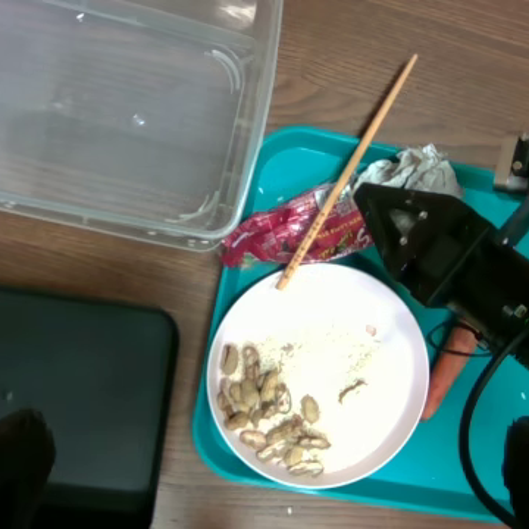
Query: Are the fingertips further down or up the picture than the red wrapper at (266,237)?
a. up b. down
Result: b
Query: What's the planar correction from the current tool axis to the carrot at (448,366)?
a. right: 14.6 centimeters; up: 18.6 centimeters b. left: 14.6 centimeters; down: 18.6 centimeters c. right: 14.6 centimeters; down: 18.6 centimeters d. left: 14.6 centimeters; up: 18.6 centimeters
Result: c
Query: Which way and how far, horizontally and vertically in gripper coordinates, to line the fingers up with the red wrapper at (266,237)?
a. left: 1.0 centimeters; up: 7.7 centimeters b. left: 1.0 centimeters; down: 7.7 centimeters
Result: b
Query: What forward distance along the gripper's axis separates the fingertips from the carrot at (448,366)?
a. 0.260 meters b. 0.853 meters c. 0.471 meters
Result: a
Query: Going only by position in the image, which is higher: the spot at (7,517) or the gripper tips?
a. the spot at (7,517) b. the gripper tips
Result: b
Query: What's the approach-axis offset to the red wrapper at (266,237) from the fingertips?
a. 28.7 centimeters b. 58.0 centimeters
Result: a
